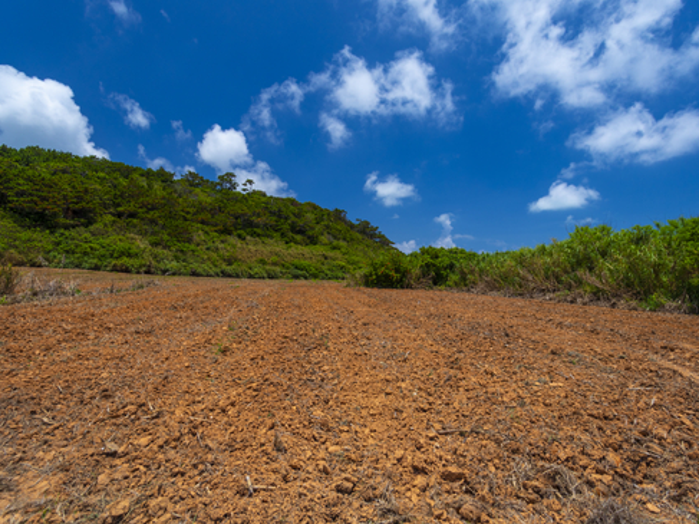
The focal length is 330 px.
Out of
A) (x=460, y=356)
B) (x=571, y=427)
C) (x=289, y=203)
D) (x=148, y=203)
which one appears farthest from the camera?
(x=289, y=203)

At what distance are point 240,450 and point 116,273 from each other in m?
18.8

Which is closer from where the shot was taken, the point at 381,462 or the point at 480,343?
the point at 381,462

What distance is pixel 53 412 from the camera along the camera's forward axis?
1.98 meters

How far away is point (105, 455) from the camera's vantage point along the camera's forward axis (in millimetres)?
1594

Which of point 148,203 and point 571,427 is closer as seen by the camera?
point 571,427

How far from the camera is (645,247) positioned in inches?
246

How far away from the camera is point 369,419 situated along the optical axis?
182cm

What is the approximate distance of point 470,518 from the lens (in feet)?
3.77

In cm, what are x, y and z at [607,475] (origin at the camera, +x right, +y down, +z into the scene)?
(109, 90, 128)

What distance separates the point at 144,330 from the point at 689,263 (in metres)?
8.12

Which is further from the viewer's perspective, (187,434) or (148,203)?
(148,203)

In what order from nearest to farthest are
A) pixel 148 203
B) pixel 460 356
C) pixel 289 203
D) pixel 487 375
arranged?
1. pixel 487 375
2. pixel 460 356
3. pixel 148 203
4. pixel 289 203

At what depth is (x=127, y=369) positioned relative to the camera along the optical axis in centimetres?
264

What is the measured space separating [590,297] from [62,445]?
852 cm

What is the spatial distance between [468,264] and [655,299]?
7.13 m

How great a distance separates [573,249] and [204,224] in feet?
103

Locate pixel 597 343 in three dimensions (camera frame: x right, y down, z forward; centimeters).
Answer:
(254, 84, 312)

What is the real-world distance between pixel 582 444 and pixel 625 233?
8950 millimetres

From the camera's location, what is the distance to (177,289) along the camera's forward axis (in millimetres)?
9382

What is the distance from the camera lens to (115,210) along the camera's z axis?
2761 centimetres

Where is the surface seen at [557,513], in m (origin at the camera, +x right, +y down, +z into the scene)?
(0.77, 0.93, 1.14)

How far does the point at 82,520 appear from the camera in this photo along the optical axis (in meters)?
1.22
